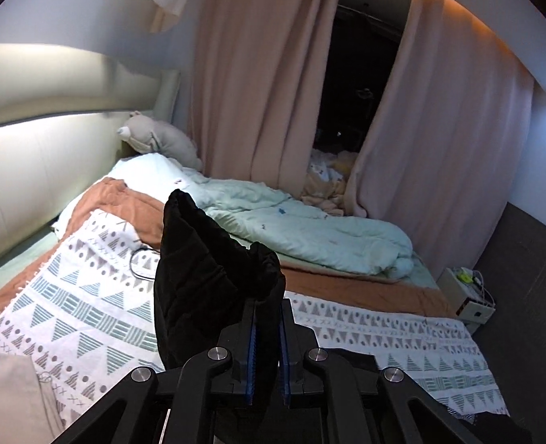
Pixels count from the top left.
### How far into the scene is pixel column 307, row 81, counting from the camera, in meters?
1.139 m

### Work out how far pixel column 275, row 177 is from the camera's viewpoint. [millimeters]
1338 mm

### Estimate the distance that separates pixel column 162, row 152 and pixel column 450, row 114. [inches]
67.2 in

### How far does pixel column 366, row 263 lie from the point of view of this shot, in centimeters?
103.6 cm

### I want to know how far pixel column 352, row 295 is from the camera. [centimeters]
83.8 cm

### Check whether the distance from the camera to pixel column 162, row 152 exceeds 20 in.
yes

